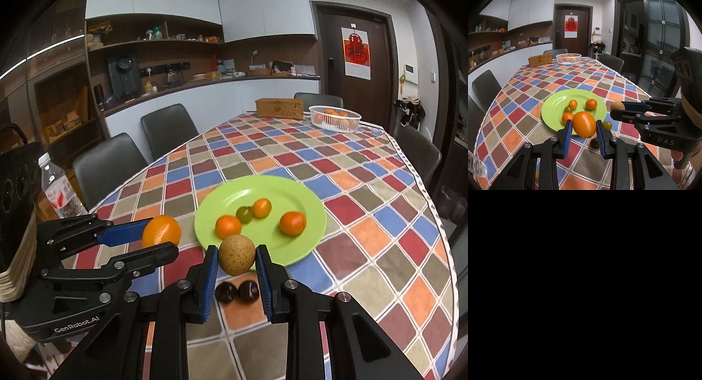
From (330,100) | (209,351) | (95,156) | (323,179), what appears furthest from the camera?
(330,100)

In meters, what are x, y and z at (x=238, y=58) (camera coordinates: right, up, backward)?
(0.018, 1.817, -1.760)

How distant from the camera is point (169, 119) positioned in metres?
1.044

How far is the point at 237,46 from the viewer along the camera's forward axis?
1642 millimetres

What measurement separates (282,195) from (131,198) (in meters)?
0.374

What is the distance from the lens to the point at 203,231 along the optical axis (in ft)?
0.913

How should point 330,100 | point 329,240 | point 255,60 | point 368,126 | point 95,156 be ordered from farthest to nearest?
1. point 255,60
2. point 330,100
3. point 368,126
4. point 95,156
5. point 329,240

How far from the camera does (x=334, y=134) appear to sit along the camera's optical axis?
0.625 metres

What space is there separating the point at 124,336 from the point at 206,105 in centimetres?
162.4

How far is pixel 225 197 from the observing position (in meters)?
0.347

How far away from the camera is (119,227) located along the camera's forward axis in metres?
0.132

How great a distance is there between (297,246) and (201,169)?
0.341 metres

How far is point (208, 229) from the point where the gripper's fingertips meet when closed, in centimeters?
16.2

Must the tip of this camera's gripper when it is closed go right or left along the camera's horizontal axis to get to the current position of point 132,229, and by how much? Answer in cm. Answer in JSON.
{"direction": "left", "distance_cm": 9.3}

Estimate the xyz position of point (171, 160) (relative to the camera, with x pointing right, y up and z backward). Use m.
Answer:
(-0.221, 0.138, -0.572)

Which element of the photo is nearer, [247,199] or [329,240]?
[329,240]

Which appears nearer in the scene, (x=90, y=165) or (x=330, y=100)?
(x=90, y=165)

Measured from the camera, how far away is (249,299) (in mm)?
187

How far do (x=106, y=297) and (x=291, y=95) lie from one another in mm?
2032

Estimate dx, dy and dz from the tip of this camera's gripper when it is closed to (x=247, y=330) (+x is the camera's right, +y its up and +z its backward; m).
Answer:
(0.012, -0.112, -0.039)

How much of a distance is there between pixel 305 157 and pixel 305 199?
0.709 feet

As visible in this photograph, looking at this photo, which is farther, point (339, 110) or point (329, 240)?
point (339, 110)

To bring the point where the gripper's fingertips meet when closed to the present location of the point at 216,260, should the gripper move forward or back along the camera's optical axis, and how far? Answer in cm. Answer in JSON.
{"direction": "back", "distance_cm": 2.2}

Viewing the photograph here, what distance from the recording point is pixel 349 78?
4.786ft

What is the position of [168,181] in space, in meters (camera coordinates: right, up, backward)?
(-0.184, 0.055, -0.463)

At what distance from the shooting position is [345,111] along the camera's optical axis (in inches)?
28.49

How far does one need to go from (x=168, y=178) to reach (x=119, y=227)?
1.191ft
